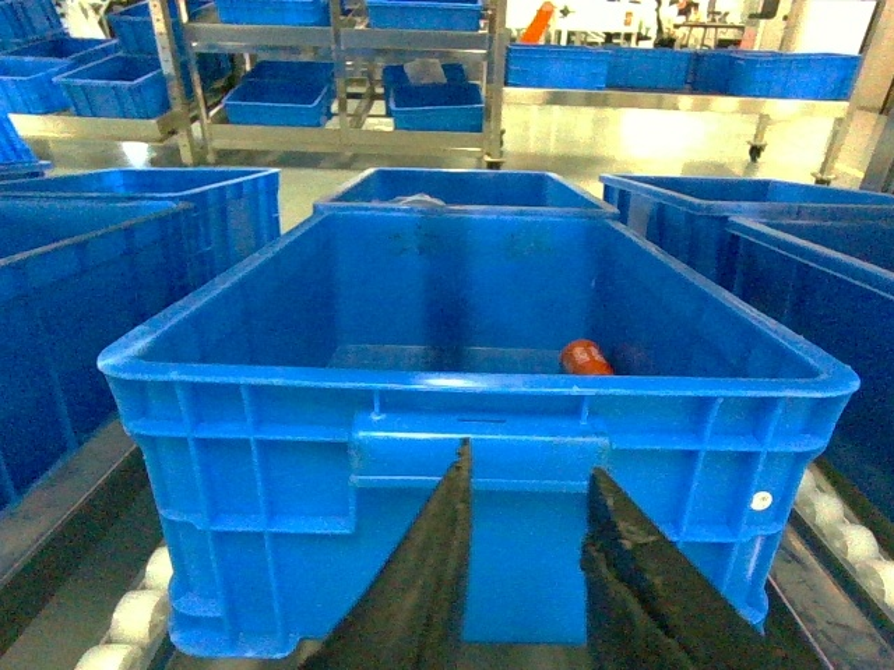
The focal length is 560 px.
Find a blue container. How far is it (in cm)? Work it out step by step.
Position in the image: (299, 404)
Edges: (136, 439), (839, 411)
Size in pixels = √((839 − 136)² + (439 − 411)²) = 704 px
True size ≈ 29.6 cm
Distance = focal length × true size / size in pixels = 560 × 29.6 / 704 = 23.5 cm
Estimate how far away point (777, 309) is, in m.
0.538
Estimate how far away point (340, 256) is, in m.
0.620
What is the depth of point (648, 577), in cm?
7.4
